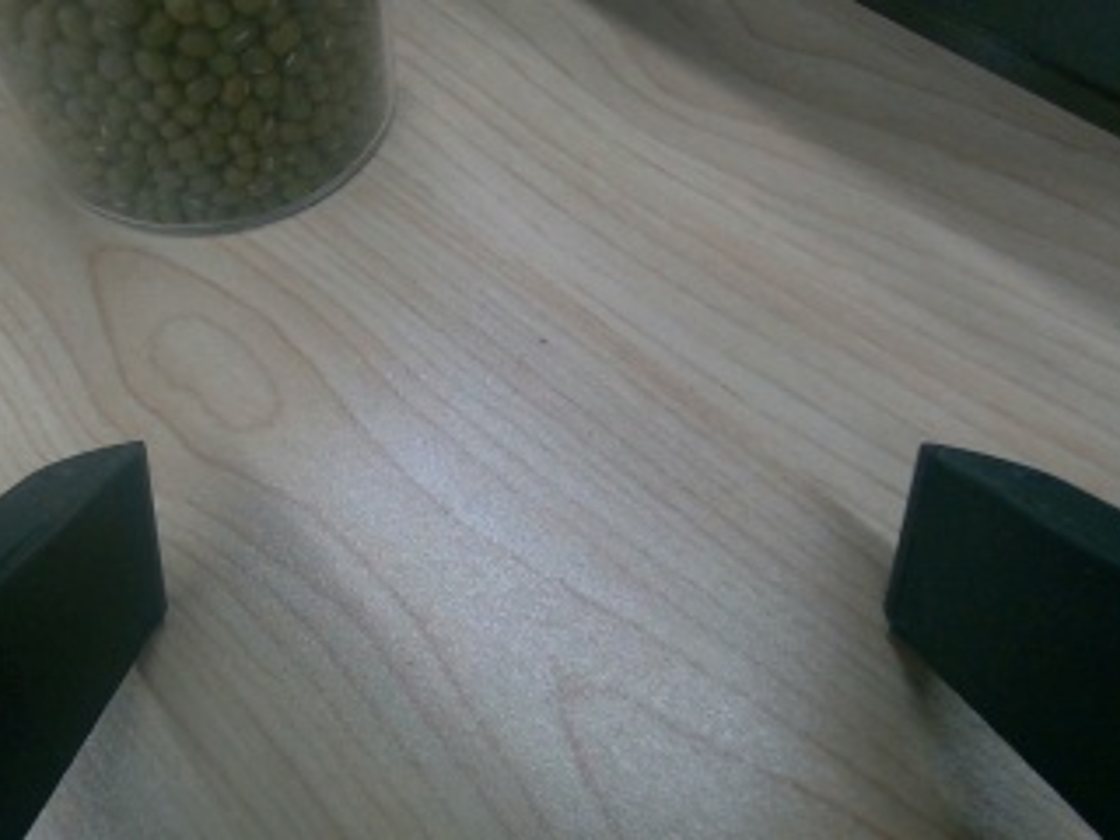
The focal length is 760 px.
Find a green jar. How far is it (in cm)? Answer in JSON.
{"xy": [204, 103], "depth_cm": 10.0}
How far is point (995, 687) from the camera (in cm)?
6.9
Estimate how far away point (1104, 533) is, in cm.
6.2
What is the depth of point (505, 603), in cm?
9.1
